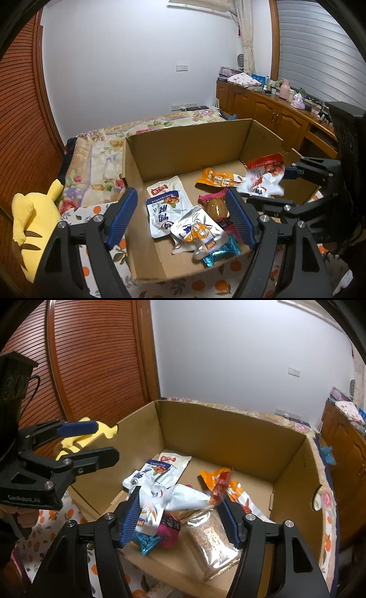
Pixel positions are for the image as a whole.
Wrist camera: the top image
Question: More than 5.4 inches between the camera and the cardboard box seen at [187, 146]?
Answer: Yes.

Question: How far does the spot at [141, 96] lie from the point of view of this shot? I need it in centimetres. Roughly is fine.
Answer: 174 centimetres.

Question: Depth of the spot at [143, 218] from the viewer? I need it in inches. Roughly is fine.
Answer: 8 inches.

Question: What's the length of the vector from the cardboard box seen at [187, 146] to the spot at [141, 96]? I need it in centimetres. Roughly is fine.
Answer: 171 centimetres.

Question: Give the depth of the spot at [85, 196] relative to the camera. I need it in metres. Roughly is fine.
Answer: 0.51 metres.

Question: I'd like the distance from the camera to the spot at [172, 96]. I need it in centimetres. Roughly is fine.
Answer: 192 centimetres.

